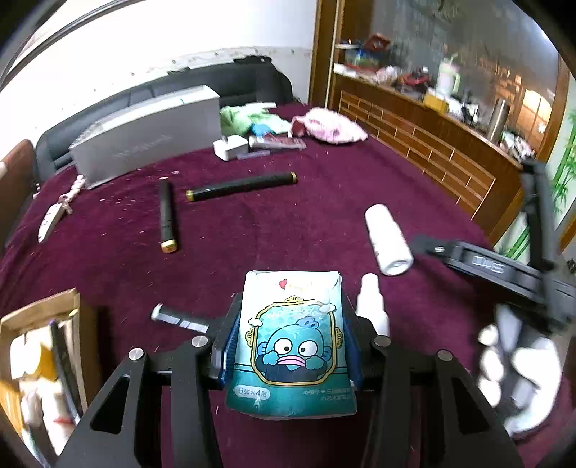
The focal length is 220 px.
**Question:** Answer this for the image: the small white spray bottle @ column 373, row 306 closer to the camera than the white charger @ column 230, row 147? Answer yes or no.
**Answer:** yes

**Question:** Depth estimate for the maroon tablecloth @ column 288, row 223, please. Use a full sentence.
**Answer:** From the lens, the maroon tablecloth @ column 288, row 223 is about 9.7 in away.

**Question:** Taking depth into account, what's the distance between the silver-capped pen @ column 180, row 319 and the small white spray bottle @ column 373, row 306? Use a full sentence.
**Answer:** The estimated distance from the small white spray bottle @ column 373, row 306 to the silver-capped pen @ column 180, row 319 is 6.0 in.

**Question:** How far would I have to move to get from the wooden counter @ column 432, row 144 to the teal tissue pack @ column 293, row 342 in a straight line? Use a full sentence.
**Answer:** The vector from the wooden counter @ column 432, row 144 to the teal tissue pack @ column 293, row 342 has a length of 37.0 in.

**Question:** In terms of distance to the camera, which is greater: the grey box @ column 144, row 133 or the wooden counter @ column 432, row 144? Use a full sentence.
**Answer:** For the grey box @ column 144, row 133 versus the wooden counter @ column 432, row 144, the deeper object is the wooden counter.

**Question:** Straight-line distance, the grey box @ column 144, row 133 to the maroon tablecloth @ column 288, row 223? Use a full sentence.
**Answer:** Measured point to point, the grey box @ column 144, row 133 and the maroon tablecloth @ column 288, row 223 are 11.3 in apart.

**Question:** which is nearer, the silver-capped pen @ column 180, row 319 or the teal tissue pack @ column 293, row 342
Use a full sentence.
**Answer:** Looking at the silver-capped pen @ column 180, row 319 and the teal tissue pack @ column 293, row 342, the camera sits closer to the teal tissue pack.

